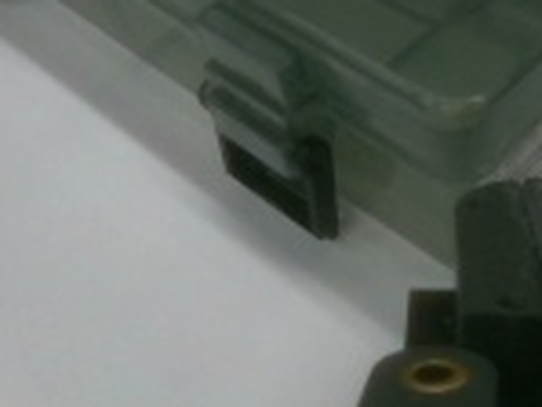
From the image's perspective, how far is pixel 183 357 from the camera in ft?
0.482

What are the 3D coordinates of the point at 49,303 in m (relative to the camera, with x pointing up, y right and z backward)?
(-0.019, -0.040, -0.160)

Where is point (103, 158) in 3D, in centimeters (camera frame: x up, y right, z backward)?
(1.0, -3.4, -17.9)

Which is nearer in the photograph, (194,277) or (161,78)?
(194,277)

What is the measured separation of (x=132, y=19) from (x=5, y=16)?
0.156ft

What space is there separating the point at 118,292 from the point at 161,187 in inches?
0.98

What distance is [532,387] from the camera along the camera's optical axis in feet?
0.243

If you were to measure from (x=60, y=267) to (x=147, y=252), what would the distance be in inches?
0.65

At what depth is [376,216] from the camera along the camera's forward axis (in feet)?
0.490

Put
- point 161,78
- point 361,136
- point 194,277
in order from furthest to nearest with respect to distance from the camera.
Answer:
1. point 161,78
2. point 194,277
3. point 361,136

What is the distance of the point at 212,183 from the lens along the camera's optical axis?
16.9 cm

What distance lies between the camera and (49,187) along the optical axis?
17.7 centimetres

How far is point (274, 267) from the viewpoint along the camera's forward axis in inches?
6.06

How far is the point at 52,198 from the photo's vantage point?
175 millimetres

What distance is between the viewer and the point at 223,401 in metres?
0.140

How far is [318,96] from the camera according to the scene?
0.411ft

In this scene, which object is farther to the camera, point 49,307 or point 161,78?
point 161,78

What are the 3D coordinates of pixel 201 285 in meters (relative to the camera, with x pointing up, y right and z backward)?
(-0.015, -0.012, -0.155)

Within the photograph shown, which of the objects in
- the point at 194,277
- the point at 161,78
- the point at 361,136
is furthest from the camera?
the point at 161,78

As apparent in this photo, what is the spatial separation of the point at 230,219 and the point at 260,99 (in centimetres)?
3.6

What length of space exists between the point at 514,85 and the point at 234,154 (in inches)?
2.38
